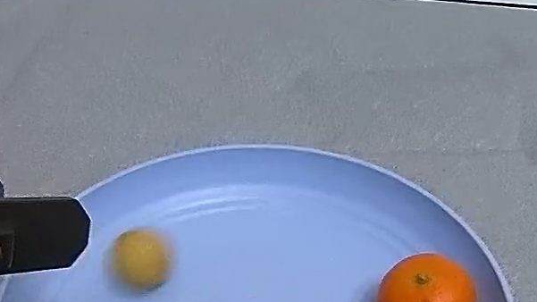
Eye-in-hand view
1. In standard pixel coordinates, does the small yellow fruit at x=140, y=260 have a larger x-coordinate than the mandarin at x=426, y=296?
No
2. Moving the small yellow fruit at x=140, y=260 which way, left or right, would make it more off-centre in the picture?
Left
